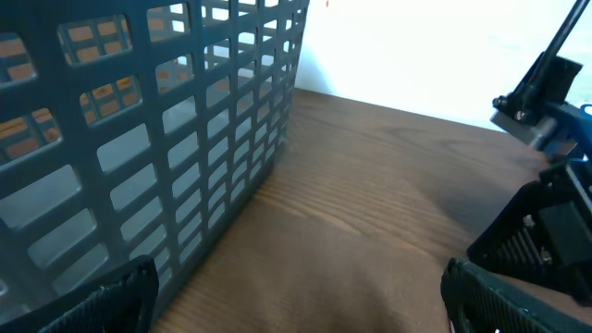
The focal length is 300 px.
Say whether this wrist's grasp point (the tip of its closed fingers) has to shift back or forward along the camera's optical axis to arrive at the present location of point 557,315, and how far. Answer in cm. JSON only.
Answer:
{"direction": "back", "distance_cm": 3.6}

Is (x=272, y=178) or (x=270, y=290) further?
(x=272, y=178)

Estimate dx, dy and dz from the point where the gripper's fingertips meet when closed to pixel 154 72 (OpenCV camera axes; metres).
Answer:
(-0.063, -0.076, 0.038)

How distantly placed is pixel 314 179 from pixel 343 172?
0.047 m

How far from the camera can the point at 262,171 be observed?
0.345 meters

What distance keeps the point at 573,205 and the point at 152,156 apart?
8.49 inches

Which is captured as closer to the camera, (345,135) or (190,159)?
(190,159)

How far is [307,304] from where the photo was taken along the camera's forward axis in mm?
255

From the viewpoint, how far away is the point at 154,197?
162mm

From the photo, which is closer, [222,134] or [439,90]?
[222,134]

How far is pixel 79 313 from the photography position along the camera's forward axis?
0.066 m

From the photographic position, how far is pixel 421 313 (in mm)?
255

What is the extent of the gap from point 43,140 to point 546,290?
20.24 inches

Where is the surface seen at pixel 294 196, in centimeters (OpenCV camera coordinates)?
(-0.4, 3.6, 36.6)

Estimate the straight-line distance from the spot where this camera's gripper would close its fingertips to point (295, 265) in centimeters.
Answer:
19.9

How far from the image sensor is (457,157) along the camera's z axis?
46.7 cm

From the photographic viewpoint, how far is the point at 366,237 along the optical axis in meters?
0.321

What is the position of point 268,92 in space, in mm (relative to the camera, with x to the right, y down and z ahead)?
(-26, -66, 269)

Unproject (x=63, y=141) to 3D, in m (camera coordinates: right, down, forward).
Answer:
(-0.081, -0.009, 0.103)

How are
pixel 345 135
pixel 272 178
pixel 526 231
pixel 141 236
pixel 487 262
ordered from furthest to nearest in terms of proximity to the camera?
1. pixel 345 135
2. pixel 272 178
3. pixel 487 262
4. pixel 526 231
5. pixel 141 236

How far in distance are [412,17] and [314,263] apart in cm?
44.2

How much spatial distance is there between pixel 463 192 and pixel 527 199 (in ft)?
0.750

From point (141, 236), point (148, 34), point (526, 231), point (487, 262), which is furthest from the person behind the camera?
point (487, 262)

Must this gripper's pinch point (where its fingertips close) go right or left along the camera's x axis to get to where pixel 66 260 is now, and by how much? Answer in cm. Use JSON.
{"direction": "left", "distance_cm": 9.2}

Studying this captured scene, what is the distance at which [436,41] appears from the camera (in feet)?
1.672

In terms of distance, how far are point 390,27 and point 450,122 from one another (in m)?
0.209

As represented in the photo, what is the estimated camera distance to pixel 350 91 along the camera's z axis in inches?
24.31
